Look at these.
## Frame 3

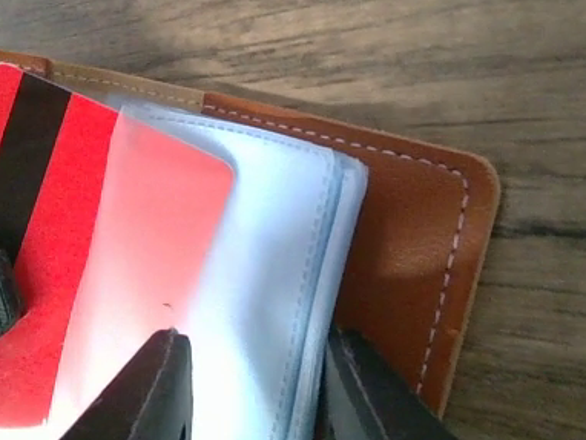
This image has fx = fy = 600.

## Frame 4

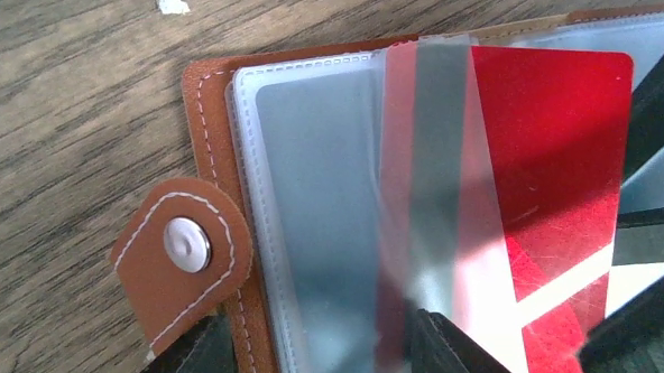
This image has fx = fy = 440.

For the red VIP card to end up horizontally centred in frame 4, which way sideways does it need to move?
Left
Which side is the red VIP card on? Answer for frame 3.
Left
